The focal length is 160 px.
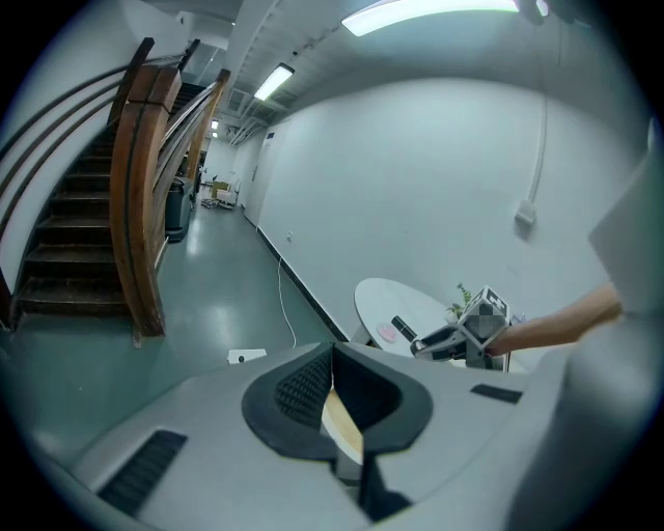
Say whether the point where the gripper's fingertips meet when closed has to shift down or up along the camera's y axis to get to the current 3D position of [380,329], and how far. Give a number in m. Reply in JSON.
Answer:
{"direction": "down", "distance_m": 0.099}

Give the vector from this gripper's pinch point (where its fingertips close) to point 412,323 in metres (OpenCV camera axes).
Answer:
(0.236, 0.121, 0.314)

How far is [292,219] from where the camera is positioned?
179.2 cm

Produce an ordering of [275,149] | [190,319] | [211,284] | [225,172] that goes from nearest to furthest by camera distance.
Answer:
[190,319] < [211,284] < [275,149] < [225,172]

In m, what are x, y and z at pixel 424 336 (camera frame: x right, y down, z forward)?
(0.263, 0.202, 0.380)

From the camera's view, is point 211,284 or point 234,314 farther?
point 211,284

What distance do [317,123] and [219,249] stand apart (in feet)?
6.42

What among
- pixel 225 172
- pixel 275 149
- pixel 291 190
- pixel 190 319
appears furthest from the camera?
pixel 225 172

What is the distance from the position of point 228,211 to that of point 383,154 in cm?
359.3

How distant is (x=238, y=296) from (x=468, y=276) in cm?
161.7

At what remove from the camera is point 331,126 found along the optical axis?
133.8 cm

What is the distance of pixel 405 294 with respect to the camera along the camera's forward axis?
2.005ft

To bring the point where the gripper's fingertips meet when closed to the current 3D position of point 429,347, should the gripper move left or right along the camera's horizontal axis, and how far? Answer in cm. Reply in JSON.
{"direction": "right", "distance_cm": 19.3}

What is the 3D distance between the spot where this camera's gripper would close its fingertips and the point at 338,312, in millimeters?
1205

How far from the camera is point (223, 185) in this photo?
396.0 cm

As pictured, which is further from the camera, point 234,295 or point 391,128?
point 234,295

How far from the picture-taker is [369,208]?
3.456ft

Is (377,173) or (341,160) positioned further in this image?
(341,160)

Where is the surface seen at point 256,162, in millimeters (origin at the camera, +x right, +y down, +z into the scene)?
(-1706, -2362, 3024)

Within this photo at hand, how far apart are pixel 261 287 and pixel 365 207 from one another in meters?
1.18

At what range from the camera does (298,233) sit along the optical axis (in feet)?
5.56

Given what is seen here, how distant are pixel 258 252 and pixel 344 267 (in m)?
1.39

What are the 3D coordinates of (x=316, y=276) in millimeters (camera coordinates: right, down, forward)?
(-134, 107, 1461)

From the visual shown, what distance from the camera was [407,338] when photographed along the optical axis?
0.35m

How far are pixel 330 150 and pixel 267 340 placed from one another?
1.75 meters

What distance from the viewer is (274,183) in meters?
2.23

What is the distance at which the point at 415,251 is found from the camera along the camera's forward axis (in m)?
0.83
